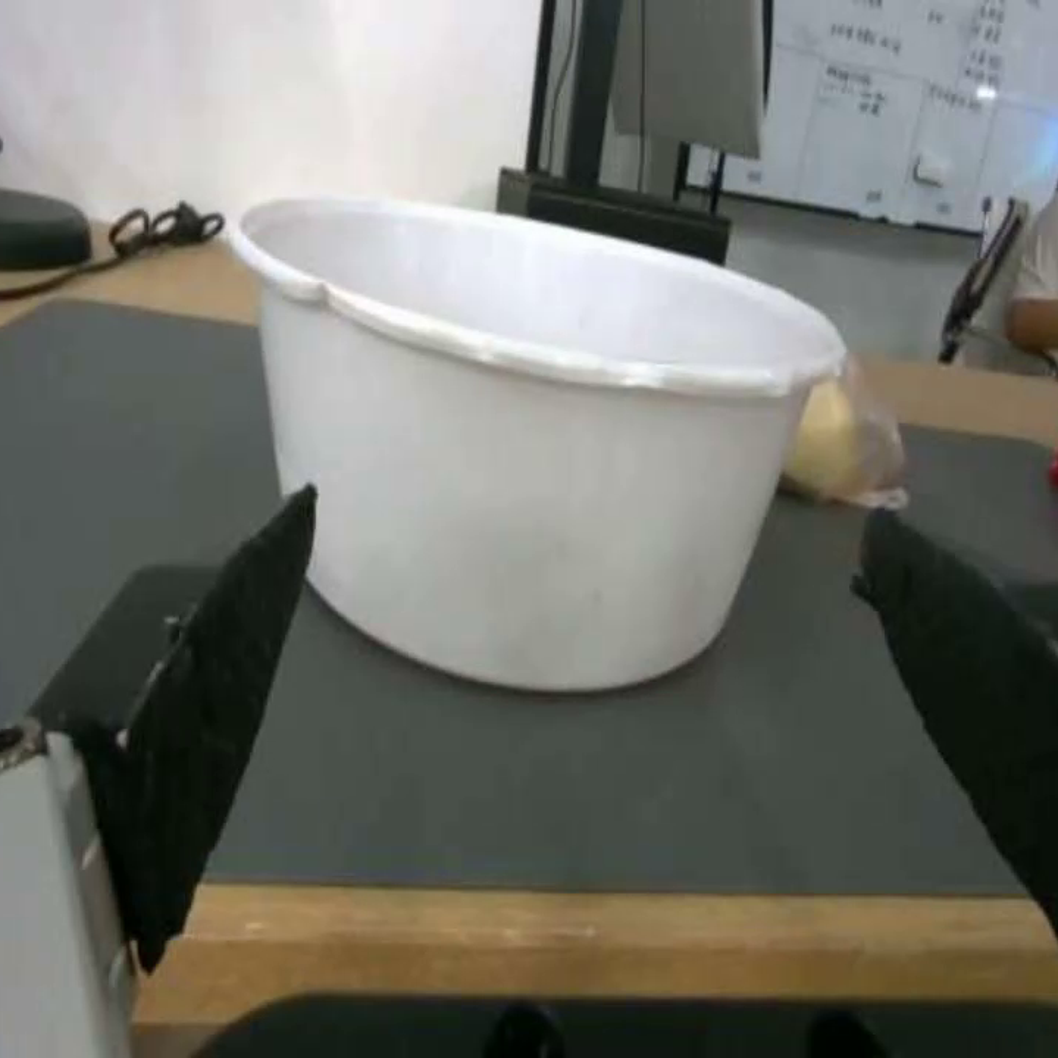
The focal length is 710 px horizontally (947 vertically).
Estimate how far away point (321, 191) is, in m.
0.720
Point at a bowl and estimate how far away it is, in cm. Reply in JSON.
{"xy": [532, 440], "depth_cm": 18.9}
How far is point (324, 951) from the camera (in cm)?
16.3
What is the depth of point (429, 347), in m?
0.179
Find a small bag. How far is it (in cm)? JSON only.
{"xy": [841, 437], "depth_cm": 38.8}
